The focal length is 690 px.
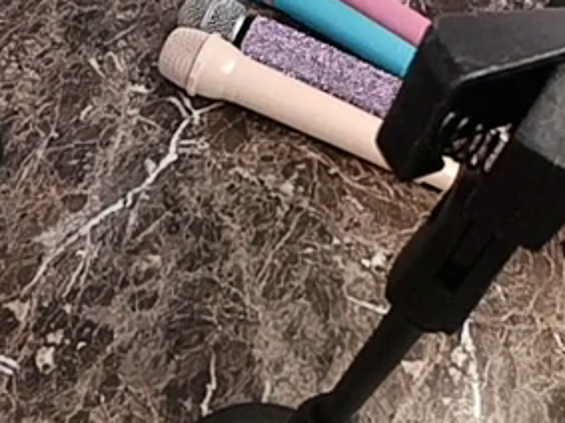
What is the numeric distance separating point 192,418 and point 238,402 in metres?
0.028

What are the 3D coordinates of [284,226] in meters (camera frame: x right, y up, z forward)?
(0.001, -0.010, 0.460)

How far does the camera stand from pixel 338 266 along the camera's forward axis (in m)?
0.449

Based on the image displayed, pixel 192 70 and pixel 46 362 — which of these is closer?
pixel 46 362

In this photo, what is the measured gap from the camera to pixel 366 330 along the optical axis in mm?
426

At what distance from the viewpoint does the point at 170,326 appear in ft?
1.313

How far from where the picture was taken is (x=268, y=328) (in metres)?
0.412

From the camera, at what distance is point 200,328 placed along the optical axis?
1.323 feet

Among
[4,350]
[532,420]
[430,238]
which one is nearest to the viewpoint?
[430,238]

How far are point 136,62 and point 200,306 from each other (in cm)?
21.4

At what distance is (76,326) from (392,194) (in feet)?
0.792

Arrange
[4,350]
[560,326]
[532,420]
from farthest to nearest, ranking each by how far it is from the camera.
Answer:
[560,326]
[532,420]
[4,350]

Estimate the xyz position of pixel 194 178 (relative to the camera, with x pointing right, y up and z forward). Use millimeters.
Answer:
(-60, 23, 467)

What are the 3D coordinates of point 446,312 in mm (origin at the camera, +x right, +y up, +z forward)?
(35, -22, 143)

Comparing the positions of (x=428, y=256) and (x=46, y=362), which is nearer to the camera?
(x=428, y=256)

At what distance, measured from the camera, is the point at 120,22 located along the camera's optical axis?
54.3 centimetres

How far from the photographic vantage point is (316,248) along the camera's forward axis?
45.4 centimetres

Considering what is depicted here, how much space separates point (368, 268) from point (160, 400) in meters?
0.164

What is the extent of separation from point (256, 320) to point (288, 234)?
6.9 cm

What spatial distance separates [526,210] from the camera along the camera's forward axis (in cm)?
9.8

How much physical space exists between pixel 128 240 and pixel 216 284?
0.207ft

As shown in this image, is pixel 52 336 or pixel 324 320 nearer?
pixel 52 336

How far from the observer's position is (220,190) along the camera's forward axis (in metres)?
0.466
